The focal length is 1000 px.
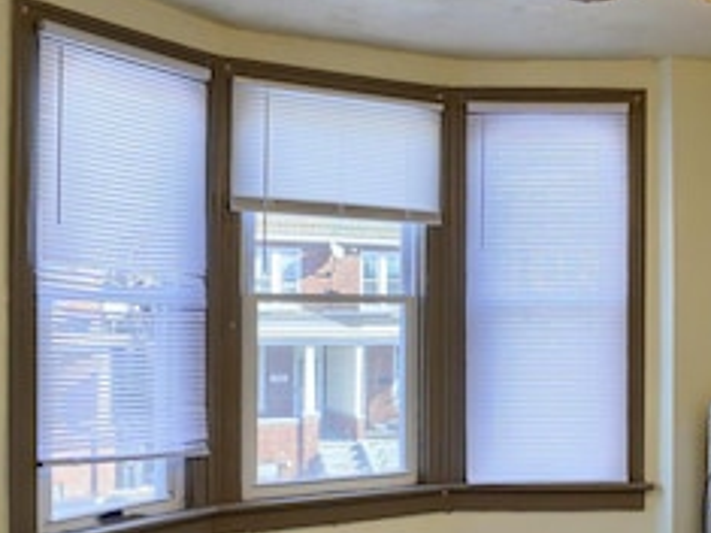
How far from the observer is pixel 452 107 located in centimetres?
453

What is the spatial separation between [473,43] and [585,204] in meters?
0.90

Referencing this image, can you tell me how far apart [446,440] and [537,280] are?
0.84 meters

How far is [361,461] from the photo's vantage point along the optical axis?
14.5ft

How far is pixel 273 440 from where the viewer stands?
423 cm

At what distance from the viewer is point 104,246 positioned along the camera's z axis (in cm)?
369

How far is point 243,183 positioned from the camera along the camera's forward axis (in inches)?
164

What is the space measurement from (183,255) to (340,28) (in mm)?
1112

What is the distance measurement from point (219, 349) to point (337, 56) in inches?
52.9

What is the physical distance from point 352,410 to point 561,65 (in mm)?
1817

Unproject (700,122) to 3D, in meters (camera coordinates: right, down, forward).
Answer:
(1.59, -0.66, 4.47)

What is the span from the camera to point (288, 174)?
425 cm

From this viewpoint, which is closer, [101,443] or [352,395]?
[101,443]

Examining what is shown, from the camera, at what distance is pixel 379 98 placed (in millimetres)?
4432

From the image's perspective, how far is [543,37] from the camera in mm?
4158

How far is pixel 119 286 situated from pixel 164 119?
2.18ft

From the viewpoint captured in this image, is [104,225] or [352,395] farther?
[352,395]

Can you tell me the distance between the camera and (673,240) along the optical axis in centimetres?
442

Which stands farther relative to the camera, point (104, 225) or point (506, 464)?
point (506, 464)

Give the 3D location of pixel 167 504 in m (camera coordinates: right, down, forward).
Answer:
(-0.71, 0.92, 3.95)

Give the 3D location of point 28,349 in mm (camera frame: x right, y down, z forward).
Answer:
(-1048, 277, 3423)
